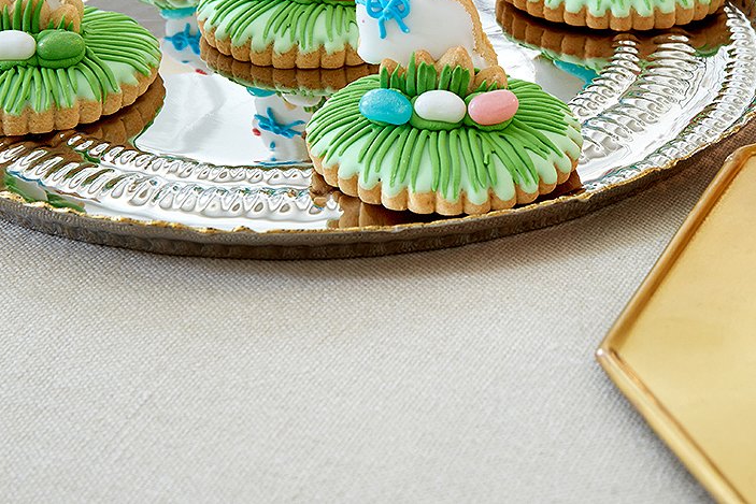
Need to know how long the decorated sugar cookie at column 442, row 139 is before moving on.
~7.4 centimetres
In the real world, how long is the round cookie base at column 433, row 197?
~6.7 centimetres
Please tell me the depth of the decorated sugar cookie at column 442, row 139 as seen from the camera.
~53.3 centimetres
